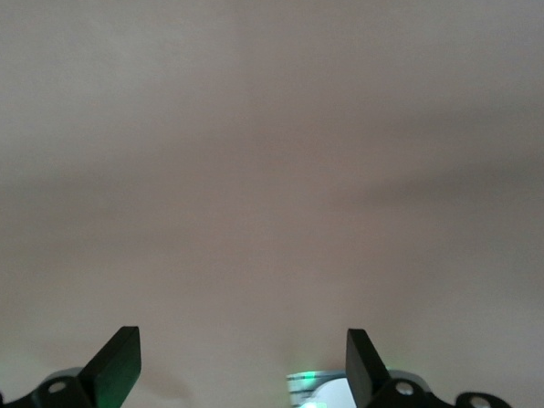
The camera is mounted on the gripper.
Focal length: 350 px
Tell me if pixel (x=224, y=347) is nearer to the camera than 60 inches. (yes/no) yes
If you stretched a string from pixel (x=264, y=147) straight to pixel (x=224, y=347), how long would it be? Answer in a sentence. distance from pixel (x=264, y=147) to pixel (x=224, y=347) is roughly 15.6 inches
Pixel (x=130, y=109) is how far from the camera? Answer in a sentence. Judging by eye, pixel (x=130, y=109) is 20.4 inches from the camera.
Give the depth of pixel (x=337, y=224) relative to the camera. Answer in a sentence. Judging by eye, pixel (x=337, y=224) is 22.3 inches from the camera.
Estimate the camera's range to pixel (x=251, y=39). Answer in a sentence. Relative to the camera, pixel (x=251, y=39) sits at a depth of 18.7 inches.
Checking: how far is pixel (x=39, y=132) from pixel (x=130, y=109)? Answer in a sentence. As the crow flies, pixel (x=39, y=132) to pixel (x=130, y=109) is 6.1 inches.
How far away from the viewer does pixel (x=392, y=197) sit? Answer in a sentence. The distance from the camera to pixel (x=392, y=197) is 21.5 inches.
